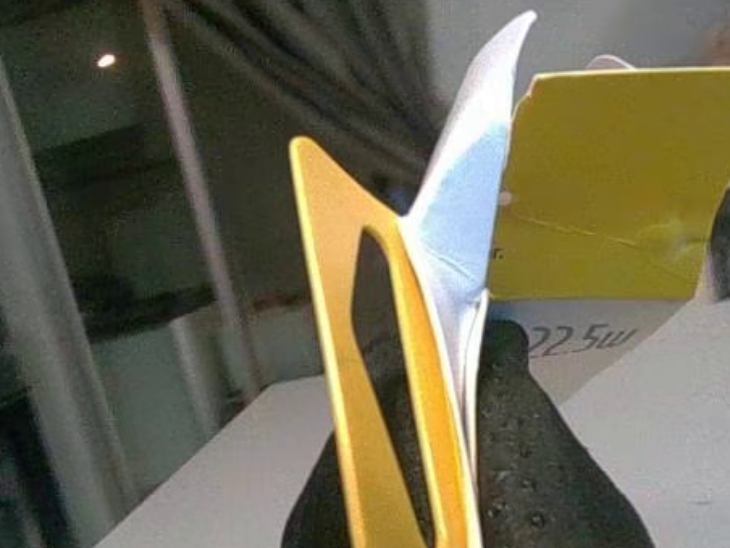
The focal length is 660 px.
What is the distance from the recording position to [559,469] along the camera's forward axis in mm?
62

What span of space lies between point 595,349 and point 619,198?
0.122 feet

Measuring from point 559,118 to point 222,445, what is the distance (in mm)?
687

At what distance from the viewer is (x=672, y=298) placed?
12.0cm

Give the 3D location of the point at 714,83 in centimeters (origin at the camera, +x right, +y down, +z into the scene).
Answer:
(5.0, -2.7, 9.3)

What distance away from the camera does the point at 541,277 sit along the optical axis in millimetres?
114

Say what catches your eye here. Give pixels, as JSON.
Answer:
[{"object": "yellow packet", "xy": [409, 409]}]

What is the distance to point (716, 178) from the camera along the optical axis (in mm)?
104

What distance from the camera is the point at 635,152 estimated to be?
10.0cm

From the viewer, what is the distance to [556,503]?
59 millimetres

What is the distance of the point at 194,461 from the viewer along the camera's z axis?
0.692m

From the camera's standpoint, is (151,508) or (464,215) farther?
(151,508)

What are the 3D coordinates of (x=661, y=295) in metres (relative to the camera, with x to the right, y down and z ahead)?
(0.055, 0.004, 0.120)

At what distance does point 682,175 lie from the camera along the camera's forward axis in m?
0.103

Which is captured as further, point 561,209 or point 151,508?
point 151,508
